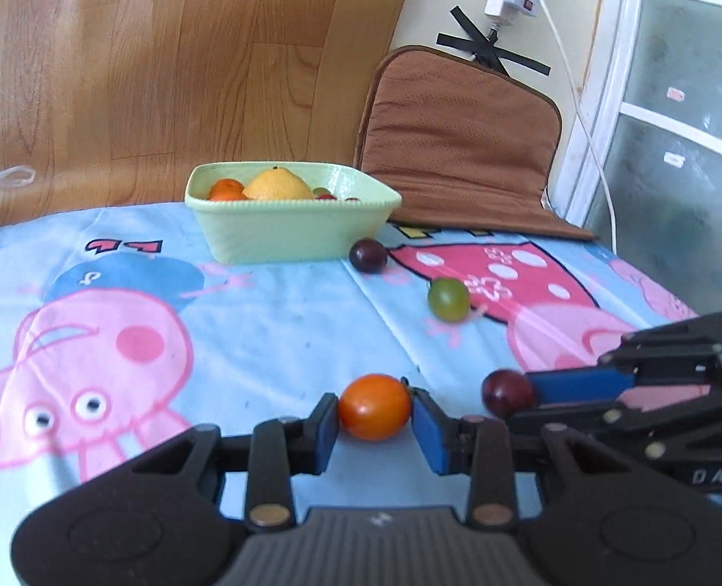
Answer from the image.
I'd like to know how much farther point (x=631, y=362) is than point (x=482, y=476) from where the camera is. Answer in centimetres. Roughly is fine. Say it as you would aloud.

eight centimetres

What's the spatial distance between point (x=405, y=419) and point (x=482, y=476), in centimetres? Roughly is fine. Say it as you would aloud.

eight centimetres

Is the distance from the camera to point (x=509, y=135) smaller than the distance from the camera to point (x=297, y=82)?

no

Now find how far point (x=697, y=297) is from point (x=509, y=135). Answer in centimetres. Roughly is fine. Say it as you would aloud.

forty-one centimetres

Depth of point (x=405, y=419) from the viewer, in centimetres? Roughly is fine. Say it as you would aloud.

fifteen centimetres

